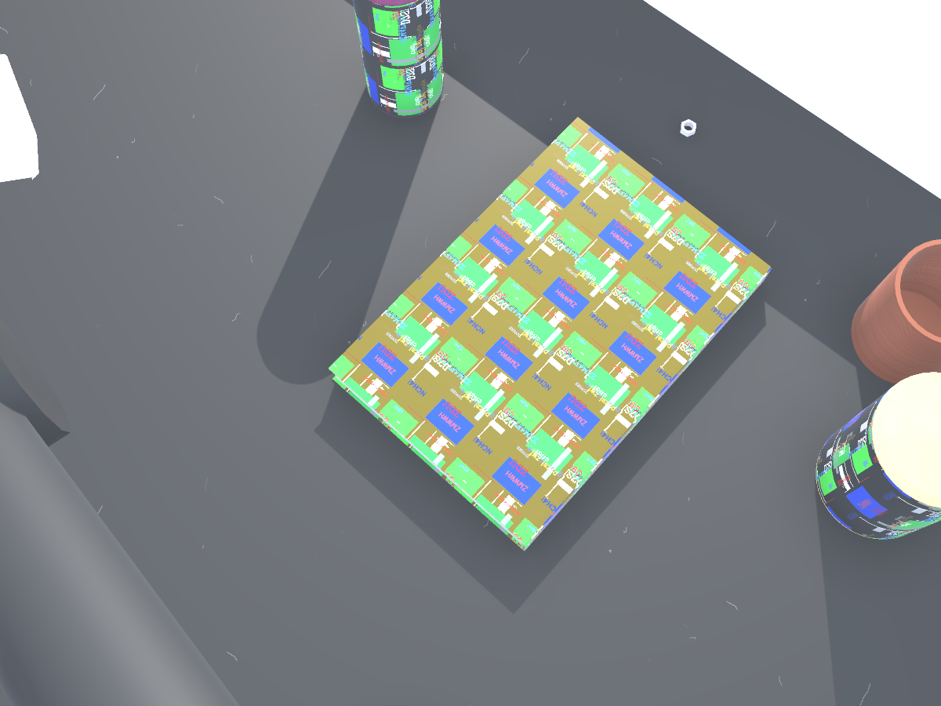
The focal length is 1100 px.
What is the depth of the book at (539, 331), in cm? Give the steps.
Real size ≈ 24.0 cm
Edge pixels: (424, 461), (668, 187)
Size in pixels = √((668 − 424)² + (461 − 187)²) = 367 px
Depth = focal length × real size / size in pixels = 1100 × 24.0 / 367 = 71.9 cm
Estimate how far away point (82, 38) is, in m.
0.785
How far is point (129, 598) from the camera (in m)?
0.332
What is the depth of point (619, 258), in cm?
70.6
